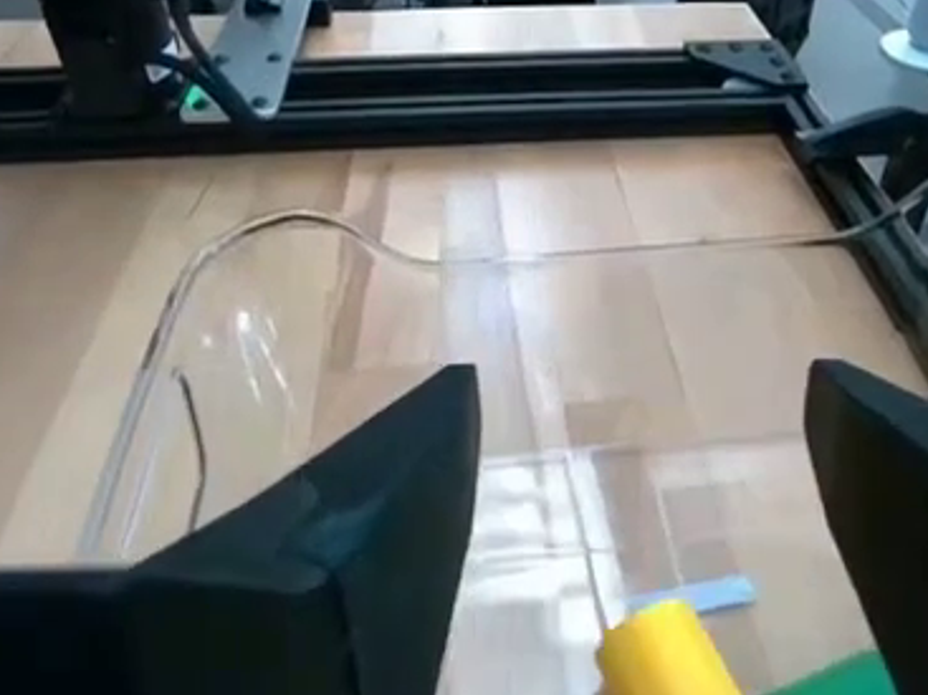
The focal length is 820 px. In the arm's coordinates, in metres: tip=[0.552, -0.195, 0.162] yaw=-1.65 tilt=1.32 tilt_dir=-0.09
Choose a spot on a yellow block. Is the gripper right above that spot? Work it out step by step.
Yellow block: pixel (673, 691)
Spot straight below the gripper: below the image
Offset right in the image ~ 0.023 m
Offset up in the image ~ 0.031 m
Image right, in the arm's axes = (cos(yaw), sin(yaw)) = (cos(-1.65), sin(-1.65)) = (-0.079, -0.997)
Image up, in the arm's axes = (-sin(yaw), cos(yaw)) = (0.997, -0.079)
Move = offset right * image right + offset up * image up = 0.023 * (-0.079, -0.997) + 0.031 * (0.997, -0.079) = (0.029, -0.025) m
Goal = tip + move = (0.552, -0.195) + (0.029, -0.025) = (0.581, -0.220) m
Distance to move = sqrt(0.029**2 + (-0.025)**2) = 0.038 m
Lined up (within 0.02 m)? 0.038 >= 0.02, so no
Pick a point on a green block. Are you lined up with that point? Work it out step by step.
Green block: pixel (853, 681)
Spot straight below the gripper: below the image
Offset right in the image ~ 0.069 m
Offset up in the image ~ 0.032 m
Image right, in the arm's axes = (cos(yaw), sin(yaw)) = (cos(-1.65), sin(-1.65)) = (-0.079, -0.997)
Image up, in the arm's axes = (-sin(yaw), cos(yaw)) = (0.997, -0.079)
Move = offset right * image right + offset up * image up = 0.069 * (-0.079, -0.997) + 0.032 * (0.997, -0.079) = (0.026, -0.071) m
Goal = tip + move = (0.552, -0.195) + (0.026, -0.071) = (0.578, -0.266) m
Distance to move = sqrt(0.026**2 + (-0.071)**2) = 0.076 m
Lined up (within 0.02 m)? 0.076 >= 0.02, so no
